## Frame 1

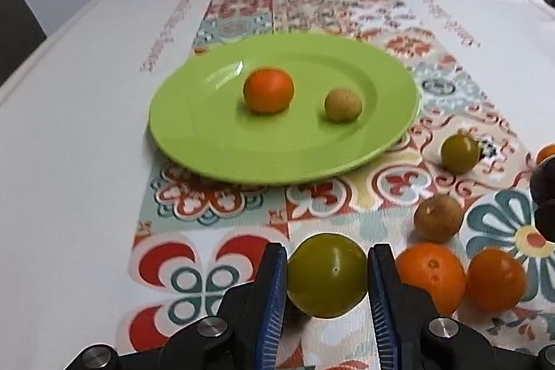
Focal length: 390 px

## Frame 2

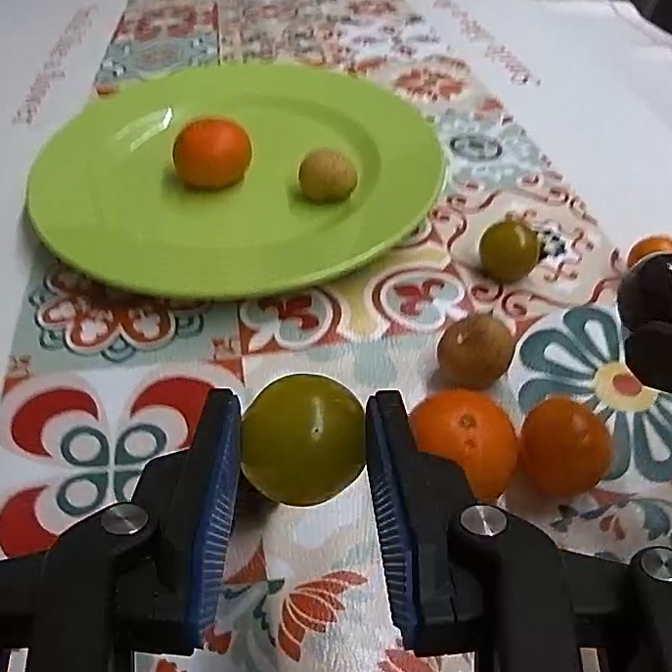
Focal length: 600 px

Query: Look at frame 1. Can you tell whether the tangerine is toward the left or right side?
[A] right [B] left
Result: A
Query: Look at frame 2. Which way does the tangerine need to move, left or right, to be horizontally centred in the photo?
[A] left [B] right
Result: A
